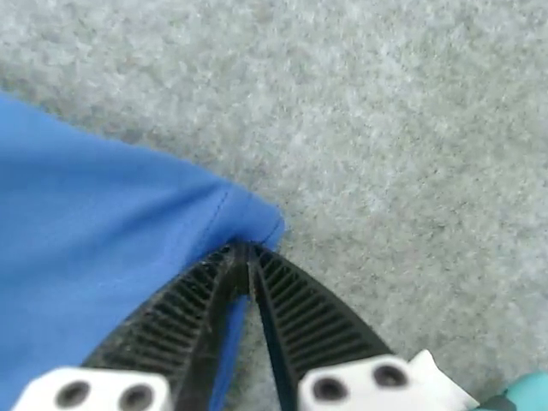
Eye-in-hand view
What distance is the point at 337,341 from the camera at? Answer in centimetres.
I'd estimate 8.9 centimeters.
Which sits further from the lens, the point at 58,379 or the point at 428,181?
The point at 428,181 is deeper.
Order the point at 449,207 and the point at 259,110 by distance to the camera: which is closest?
The point at 259,110, it seems.
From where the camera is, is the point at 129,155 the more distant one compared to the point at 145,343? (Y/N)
Y
